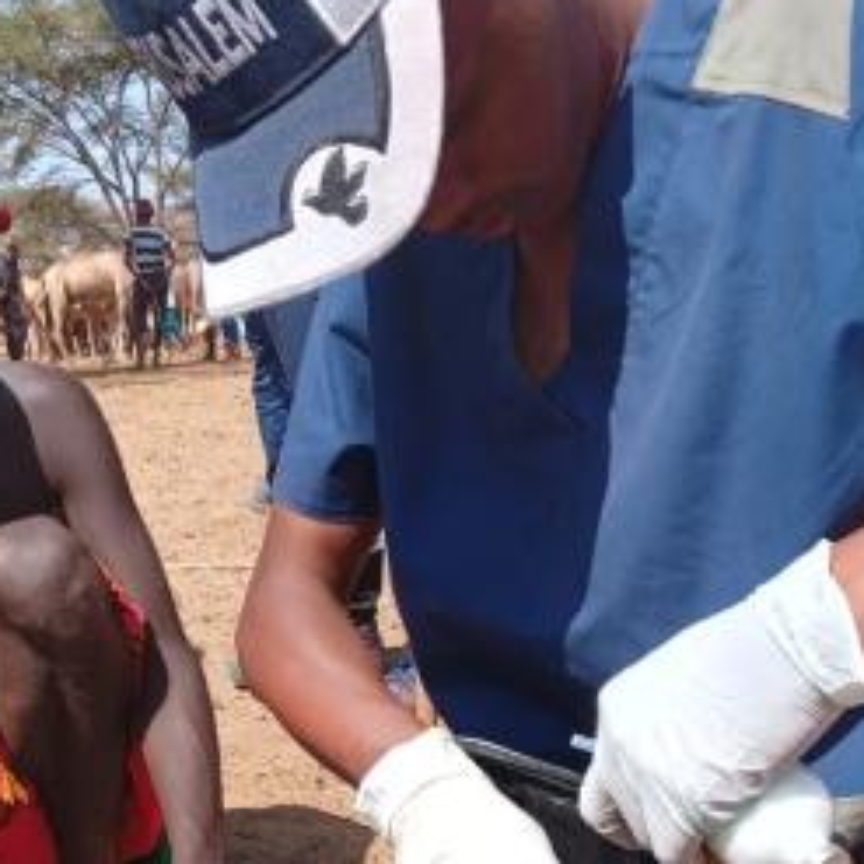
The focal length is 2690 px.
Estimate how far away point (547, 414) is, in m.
1.296
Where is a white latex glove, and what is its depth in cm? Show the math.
Position in the image: (725, 711)
Endpoints: (599, 830), (844, 599)
Apparent span = √((844 − 599)² + (830 − 599)²) = 337 px
Real span ≈ 14.6 cm
Depth = focal length × real span / apparent span = 2690 × 14.6 / 337 = 116.5 cm
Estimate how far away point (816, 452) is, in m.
1.209
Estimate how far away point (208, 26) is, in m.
1.152
